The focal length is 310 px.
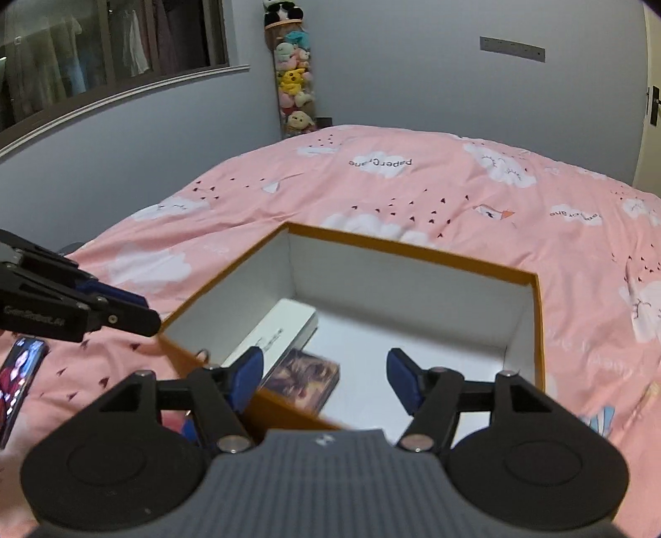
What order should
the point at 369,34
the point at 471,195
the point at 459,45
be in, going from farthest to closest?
the point at 369,34 > the point at 459,45 > the point at 471,195

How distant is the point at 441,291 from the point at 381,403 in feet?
0.441

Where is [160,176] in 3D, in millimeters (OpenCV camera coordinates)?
(-909, -507, 1459)

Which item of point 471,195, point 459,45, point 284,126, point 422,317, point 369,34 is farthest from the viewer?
point 284,126

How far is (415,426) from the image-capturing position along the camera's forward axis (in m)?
0.063

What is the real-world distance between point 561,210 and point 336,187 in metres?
0.569

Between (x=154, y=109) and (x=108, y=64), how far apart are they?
1.357 ft

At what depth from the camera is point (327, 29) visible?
5.818 feet

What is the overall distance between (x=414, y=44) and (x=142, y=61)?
170.4 cm

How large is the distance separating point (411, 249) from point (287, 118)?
2162 mm

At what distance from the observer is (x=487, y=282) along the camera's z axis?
0.293 meters

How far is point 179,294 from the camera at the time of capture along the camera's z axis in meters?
0.387

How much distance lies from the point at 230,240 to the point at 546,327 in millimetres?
455

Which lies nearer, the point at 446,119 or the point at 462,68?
the point at 462,68

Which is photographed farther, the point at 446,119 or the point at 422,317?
the point at 446,119

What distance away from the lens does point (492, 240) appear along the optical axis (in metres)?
0.424

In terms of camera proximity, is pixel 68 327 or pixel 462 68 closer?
pixel 68 327

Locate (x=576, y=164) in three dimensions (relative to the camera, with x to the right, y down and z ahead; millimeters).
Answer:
(1587, -692, 1465)

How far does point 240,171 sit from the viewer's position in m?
0.849

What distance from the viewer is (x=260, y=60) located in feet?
6.045

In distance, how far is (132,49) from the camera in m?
1.205

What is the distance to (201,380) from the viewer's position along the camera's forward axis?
0.084 meters

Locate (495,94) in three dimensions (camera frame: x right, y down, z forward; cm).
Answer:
(103.8, -110.7, 155.1)
